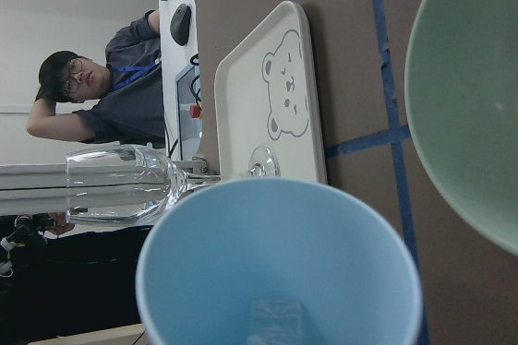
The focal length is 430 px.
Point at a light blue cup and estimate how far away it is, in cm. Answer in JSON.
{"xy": [242, 243], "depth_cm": 18.8}
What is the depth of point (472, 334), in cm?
23.1
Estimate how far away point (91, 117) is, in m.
1.555
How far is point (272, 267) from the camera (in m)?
0.190
